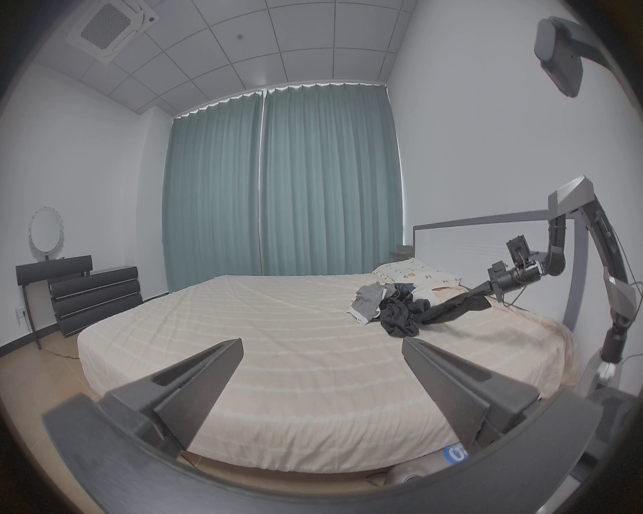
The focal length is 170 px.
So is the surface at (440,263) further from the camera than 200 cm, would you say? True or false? false
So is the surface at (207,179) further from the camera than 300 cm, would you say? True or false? false
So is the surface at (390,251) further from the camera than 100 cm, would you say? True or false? true
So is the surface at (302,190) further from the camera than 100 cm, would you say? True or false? true
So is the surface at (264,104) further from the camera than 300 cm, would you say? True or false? false
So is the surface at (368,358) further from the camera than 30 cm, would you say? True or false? true
